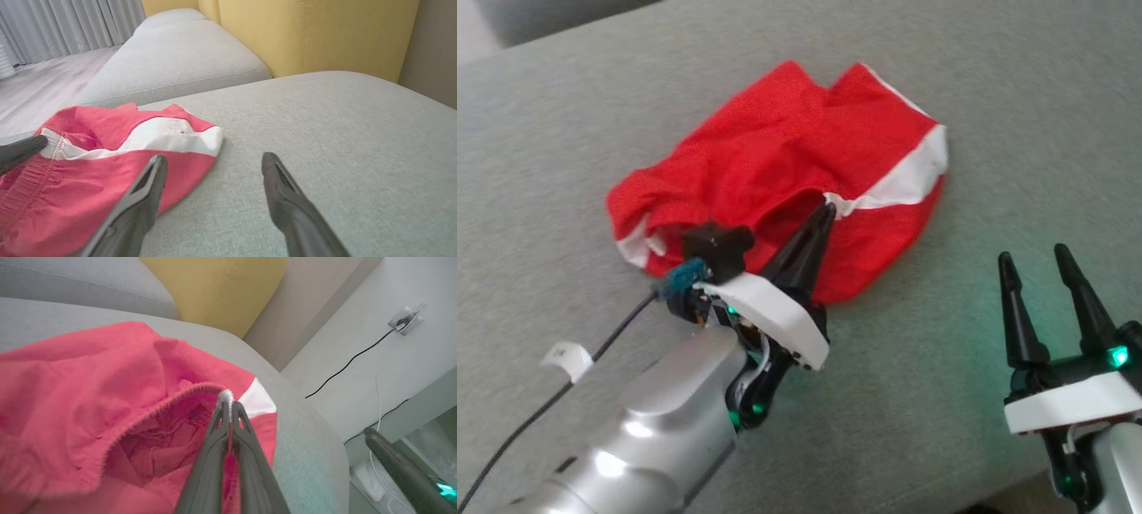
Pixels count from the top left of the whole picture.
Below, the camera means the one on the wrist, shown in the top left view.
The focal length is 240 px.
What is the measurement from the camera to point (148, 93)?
610 mm

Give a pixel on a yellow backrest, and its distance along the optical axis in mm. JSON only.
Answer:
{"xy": [316, 8], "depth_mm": 530}

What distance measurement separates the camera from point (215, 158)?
23.5cm

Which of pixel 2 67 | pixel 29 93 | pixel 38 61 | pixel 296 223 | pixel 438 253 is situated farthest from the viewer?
pixel 38 61

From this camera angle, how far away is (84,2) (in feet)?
9.878

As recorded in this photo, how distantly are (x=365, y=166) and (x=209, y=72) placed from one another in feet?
1.612

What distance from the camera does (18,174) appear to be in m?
0.157

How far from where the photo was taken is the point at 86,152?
0.179m

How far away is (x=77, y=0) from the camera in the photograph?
297.8 centimetres

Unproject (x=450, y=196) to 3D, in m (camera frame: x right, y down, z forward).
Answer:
(0.182, 0.056, 0.196)

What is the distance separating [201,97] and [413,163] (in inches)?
12.08

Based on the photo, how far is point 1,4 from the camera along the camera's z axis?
2.788m

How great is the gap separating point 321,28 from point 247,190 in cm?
47.5

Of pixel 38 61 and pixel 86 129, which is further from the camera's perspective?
pixel 38 61

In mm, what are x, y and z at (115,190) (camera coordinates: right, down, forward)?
(-82, 45, 163)

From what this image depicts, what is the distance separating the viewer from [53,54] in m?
3.179

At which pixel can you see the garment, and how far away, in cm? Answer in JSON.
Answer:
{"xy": [96, 175], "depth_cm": 17.0}

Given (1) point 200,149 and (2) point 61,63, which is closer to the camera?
(1) point 200,149

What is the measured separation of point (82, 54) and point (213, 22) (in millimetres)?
2591
